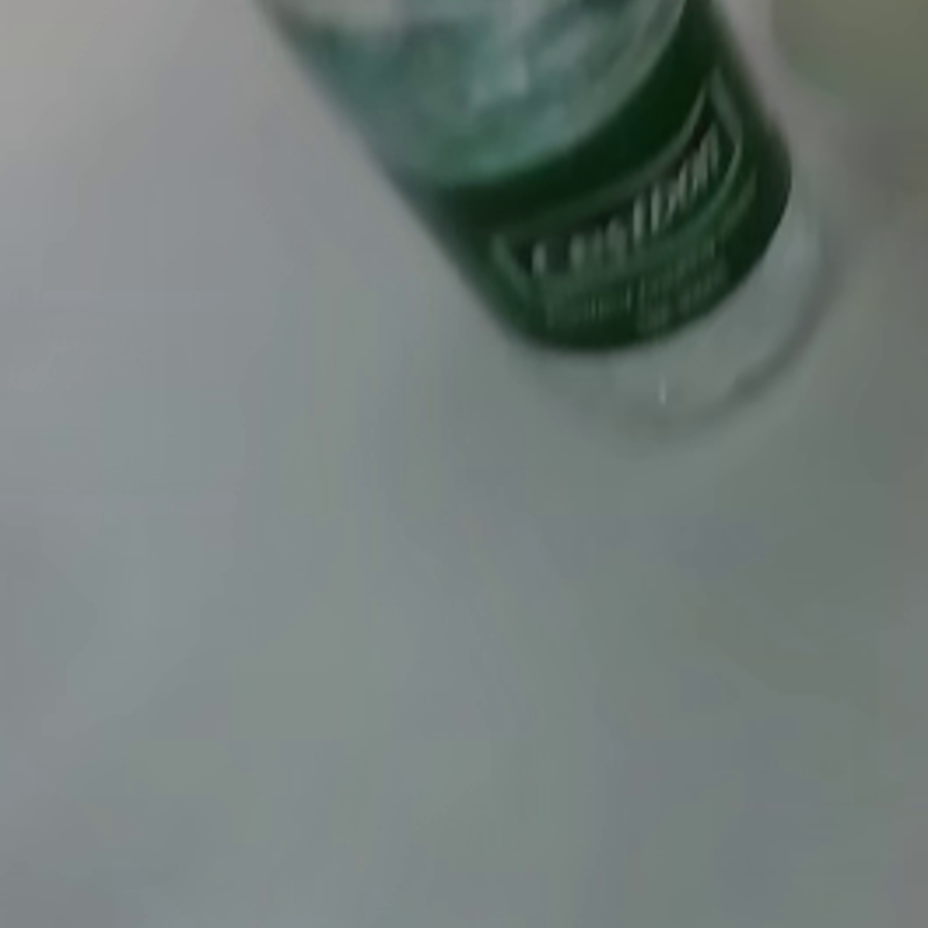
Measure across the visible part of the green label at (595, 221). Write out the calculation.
Actual size ≈ 5.2 cm
Opposite edges: (488, 298), (760, 105)
Apparent size = √((760 − 488)² + (298 − 105)²) = 334 px
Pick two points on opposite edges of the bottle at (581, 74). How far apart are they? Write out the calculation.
Actual size ≈ 5.5 cm
Opposite edges: (384, 163), (720, 12)
Apparent size = √((720 − 384)² + (163 − 12)²) = 368 px
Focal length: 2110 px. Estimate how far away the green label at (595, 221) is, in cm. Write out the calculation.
Depth = focal length × actual size / apparent size = 2110 × 5.2 / 334 = 32.9 cm
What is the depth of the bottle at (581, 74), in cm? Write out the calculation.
Depth = focal length × actual size / apparent size = 2110 × 5.5 / 368 = 31.5 cm
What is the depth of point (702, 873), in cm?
34.5
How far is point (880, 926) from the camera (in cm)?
33.0
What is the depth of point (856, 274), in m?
0.379
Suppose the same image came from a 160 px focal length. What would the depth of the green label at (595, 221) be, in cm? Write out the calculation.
Depth = focal length × actual size / apparent size = 160 × 5.2 / 334 = 2.5 cm
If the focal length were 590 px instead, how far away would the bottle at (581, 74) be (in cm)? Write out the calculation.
Depth = focal length × actual size / apparent size = 590 × 5.5 / 368 = 8.8 cm
